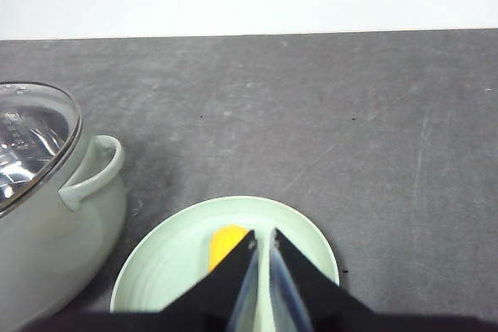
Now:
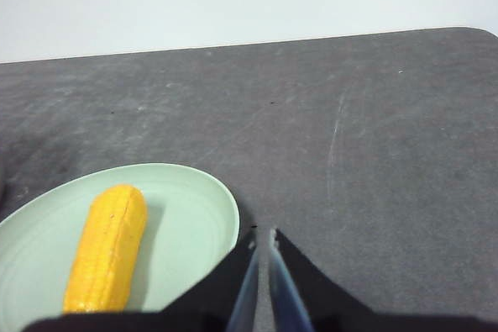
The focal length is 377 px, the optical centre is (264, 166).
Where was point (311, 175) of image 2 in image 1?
[396, 217]
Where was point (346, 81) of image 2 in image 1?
[429, 97]
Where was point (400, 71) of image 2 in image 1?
[487, 89]
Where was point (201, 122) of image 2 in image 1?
[286, 138]
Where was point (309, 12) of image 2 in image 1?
[392, 3]
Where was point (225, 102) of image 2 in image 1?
[307, 114]
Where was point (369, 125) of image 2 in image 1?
[454, 161]
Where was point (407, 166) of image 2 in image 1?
[491, 219]
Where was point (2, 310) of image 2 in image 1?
hidden
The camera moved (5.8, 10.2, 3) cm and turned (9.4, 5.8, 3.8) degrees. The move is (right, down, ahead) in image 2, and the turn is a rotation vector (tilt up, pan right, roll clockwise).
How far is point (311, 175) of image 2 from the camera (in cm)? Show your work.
Match in image 1: (396, 217)
Lens distortion: small
Without the rotation = (396, 217) rotated by (-9.4, -5.8, -3.8) degrees = (363, 272)
Disparity in y = 272 − 175 = 97 px
Pixels from centre = 272 − 166 = 106 px
Depth = (focal length × move down − pixels from centre × move ahead) / disparity = (377 × 10.2 − 106 × 3) / 97 = (3845.4 − 318) / 97 = 3527.4 / 97 = 36.4 cm
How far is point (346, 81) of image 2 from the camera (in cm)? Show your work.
Match in image 1: (429, 97)
Lens distortion: small
Without the rotation = (429, 97) rotated by (-9.4, -5.8, -3.8) degrees = (380, 152)
Disparity in y = 152 − 81 = 71 px
Pixels from centre = 152 − 166 = -14 px
Depth = (focal length × move down − pixels from centre × move ahead) / disparity = (377 × 10.2 − (-14) × 3) / 71 = (3845.4 − (-42)) / 71 = 3887.4 / 71 = 54.8 cm
